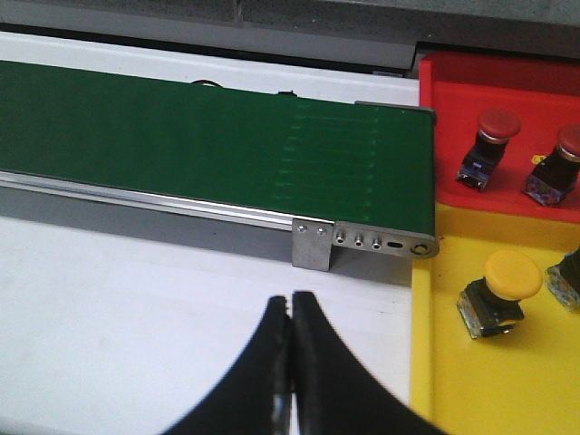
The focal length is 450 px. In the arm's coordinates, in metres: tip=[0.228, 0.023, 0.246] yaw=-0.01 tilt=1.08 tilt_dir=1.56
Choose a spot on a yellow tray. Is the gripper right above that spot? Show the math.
Yellow tray: pixel (452, 380)
Going straight down, the gripper lands: below the picture
Gap right in the picture ≈ 0.111 m
Gap up in the picture ≈ 0.071 m
Picture right, in the arm's axes = (cos(yaw), sin(yaw)) = (cos(-0.01), sin(-0.01)) = (1.000, -0.010)
Picture up, in the arm's axes = (-sin(yaw), cos(yaw)) = (0.010, 1.000)
Move = gap right * picture right + gap up * picture up = 0.111 * (1.000, -0.010) + 0.071 * (0.010, 1.000) = (0.112, 0.070) m
Target = tip + move = (0.228, 0.023) + (0.112, 0.070) = (0.340, 0.093) m
Length of the move = sqrt(0.112^2 + 0.070^2) = 0.132 m
Lined up (within 0.02 m)? 0.132 >= 0.02, so no
